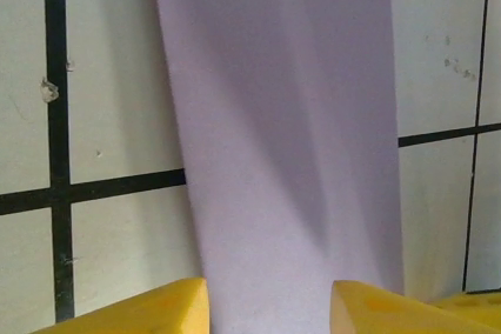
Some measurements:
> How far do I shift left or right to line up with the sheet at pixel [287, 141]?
right 0.6 cm
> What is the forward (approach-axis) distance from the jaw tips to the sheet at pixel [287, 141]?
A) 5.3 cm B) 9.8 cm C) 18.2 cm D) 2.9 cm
A)
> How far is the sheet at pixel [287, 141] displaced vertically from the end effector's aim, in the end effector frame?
up 0.9 cm
